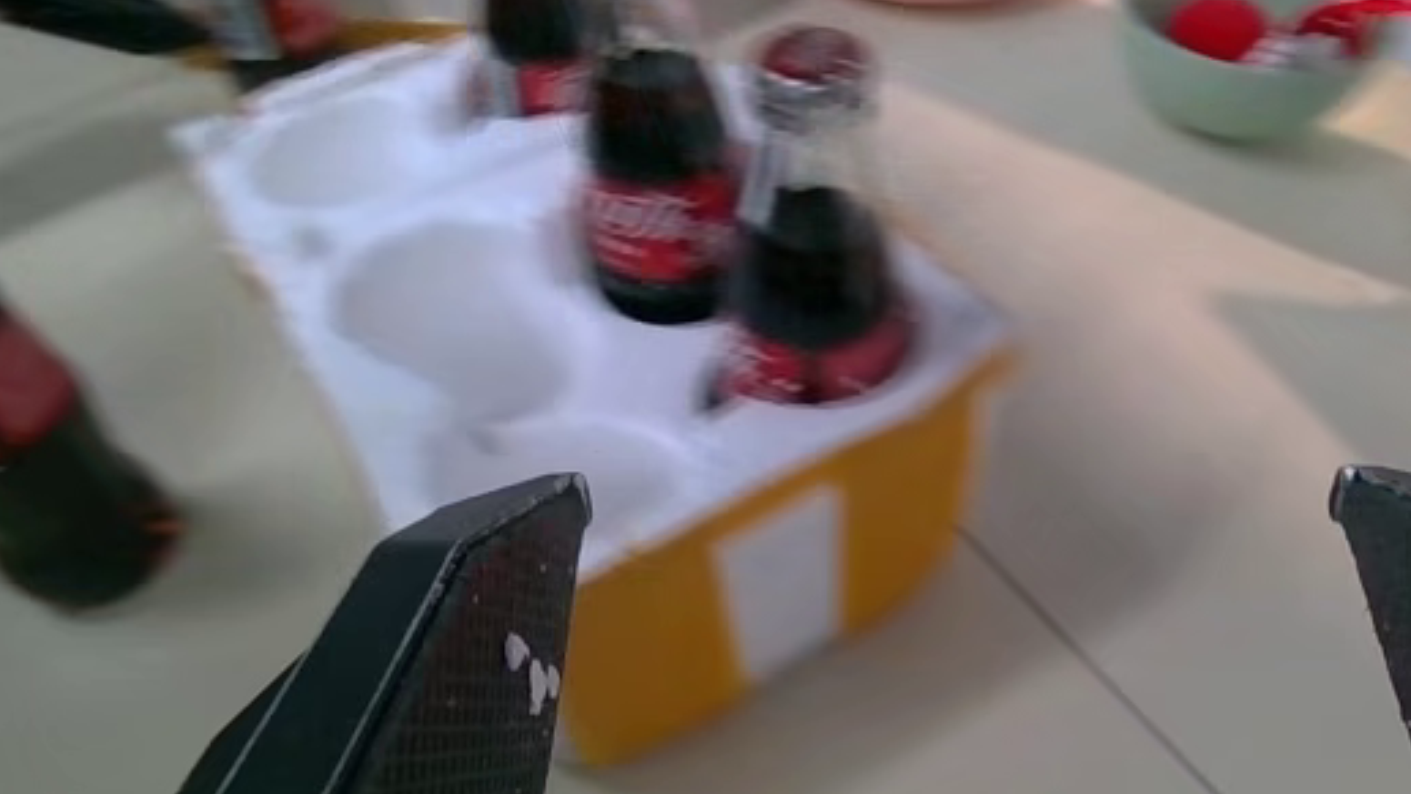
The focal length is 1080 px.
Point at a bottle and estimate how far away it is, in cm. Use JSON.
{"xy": [661, 167], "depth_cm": 32.0}
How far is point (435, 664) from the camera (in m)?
0.067
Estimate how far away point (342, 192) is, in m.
0.375
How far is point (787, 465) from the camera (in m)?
0.271
